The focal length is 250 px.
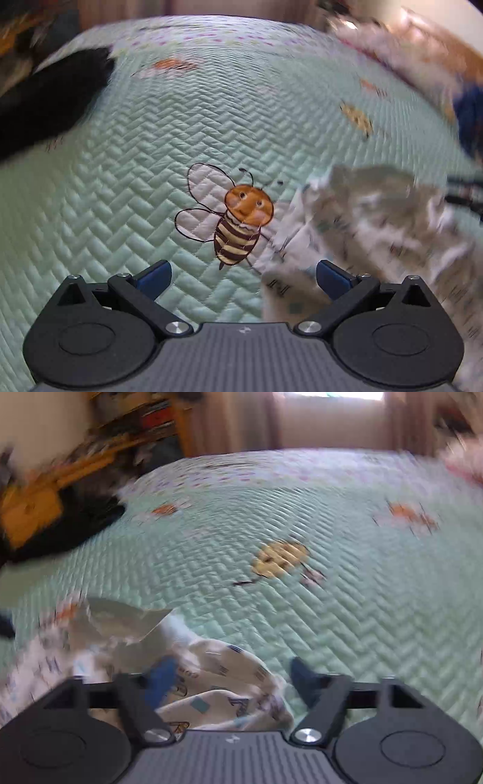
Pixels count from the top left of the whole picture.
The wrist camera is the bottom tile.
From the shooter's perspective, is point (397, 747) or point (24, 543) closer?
point (397, 747)

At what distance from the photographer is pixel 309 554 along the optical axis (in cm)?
36.6

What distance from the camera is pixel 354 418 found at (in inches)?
65.20

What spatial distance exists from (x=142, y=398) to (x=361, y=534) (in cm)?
229.2

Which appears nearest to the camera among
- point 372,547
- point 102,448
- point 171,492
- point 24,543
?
point 372,547

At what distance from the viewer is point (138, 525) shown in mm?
592

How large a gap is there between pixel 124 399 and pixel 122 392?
9.5 cm

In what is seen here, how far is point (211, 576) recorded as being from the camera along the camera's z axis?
0.36 meters

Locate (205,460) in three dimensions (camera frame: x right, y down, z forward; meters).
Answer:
(-0.190, -0.692, 1.269)

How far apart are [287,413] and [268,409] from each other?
6.80 inches

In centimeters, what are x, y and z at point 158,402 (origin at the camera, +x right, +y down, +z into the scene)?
(-68.2, -159.0, 168.2)

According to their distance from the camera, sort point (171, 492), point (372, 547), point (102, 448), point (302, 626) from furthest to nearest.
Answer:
point (102, 448) → point (171, 492) → point (372, 547) → point (302, 626)

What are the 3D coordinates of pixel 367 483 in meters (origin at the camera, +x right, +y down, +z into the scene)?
(0.365, -0.307, 0.636)

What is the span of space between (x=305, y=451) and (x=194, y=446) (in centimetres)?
124.5

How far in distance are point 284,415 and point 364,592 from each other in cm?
214.0

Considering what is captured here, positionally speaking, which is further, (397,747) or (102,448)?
(102,448)

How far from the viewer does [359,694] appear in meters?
0.08

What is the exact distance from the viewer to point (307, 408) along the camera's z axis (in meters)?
1.72

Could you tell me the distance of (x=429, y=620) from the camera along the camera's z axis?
0.23 m

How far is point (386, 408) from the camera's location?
4.651 feet

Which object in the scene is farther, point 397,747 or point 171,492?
point 171,492

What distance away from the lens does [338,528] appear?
0.42 m

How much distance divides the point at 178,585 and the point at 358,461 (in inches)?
37.36
